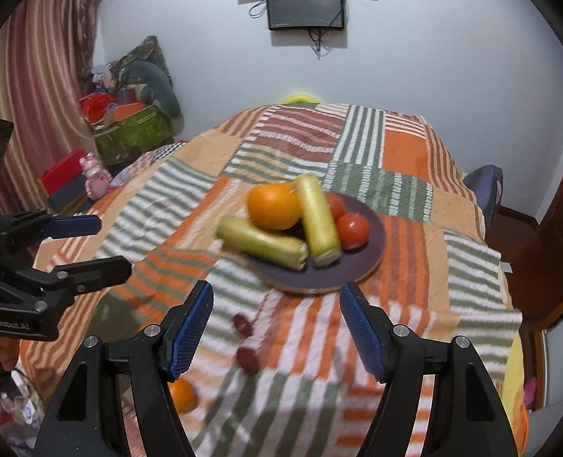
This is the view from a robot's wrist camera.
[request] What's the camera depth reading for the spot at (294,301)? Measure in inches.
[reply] around 9.5 inches
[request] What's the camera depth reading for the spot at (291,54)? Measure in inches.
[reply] around 38.9 inches
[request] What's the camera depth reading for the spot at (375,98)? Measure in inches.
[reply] around 40.8 inches
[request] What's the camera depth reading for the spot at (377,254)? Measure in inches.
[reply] around 10.1 inches
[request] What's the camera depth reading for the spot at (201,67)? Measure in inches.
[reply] around 44.7 inches
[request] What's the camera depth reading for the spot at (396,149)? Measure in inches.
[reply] around 17.9 inches
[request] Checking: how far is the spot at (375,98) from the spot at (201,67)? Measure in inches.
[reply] around 43.0 inches
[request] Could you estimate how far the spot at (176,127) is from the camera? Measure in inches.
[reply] around 58.9 inches
